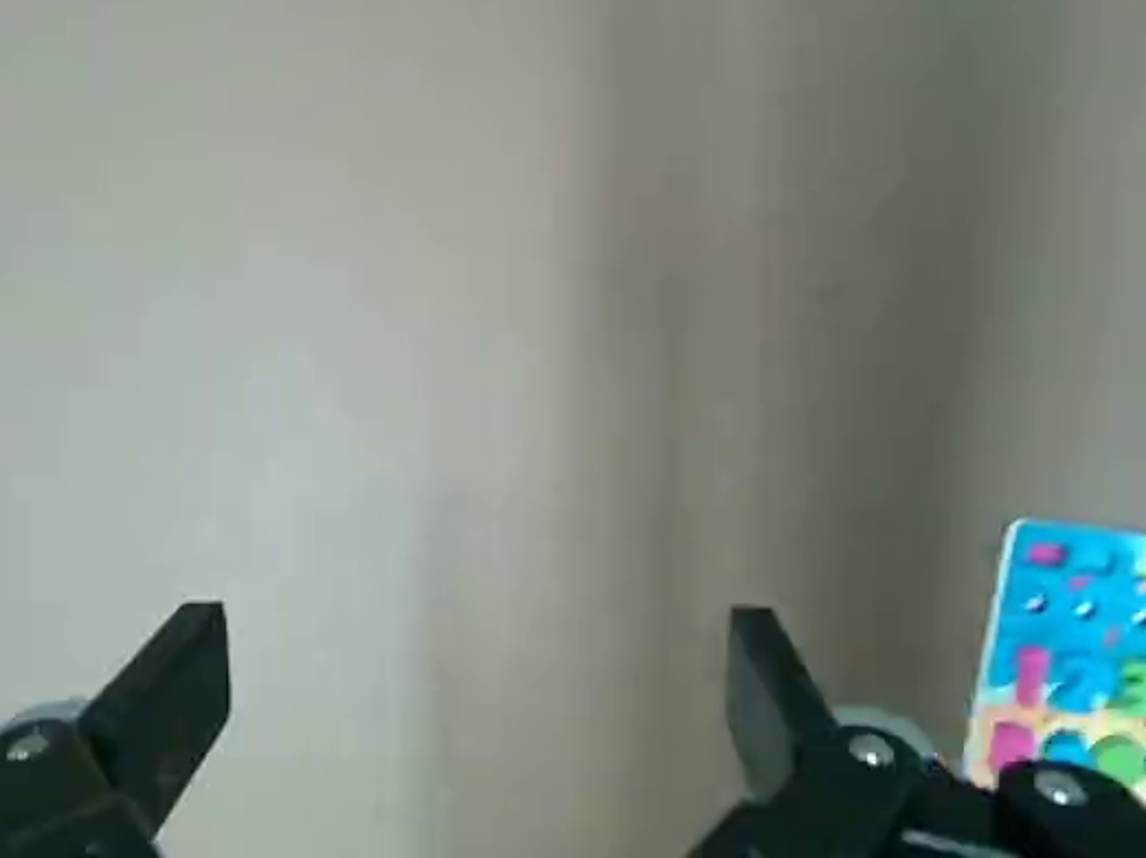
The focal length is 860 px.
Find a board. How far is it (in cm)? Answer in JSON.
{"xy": [1103, 672], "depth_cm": 54.6}
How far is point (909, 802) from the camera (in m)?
0.088
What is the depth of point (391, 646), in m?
0.545
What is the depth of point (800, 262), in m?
0.527
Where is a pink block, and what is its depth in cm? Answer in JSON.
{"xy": [1035, 661], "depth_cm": 54.6}
